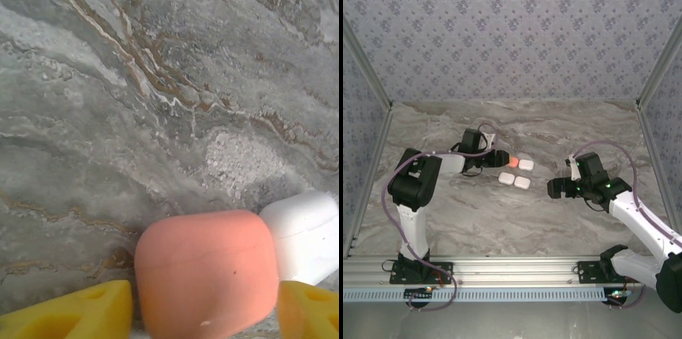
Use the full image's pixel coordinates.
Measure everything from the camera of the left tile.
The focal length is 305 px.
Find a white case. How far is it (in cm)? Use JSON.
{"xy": [306, 233], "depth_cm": 14.0}
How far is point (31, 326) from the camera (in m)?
0.06
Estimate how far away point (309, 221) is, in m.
0.14
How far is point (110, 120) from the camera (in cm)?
11.0
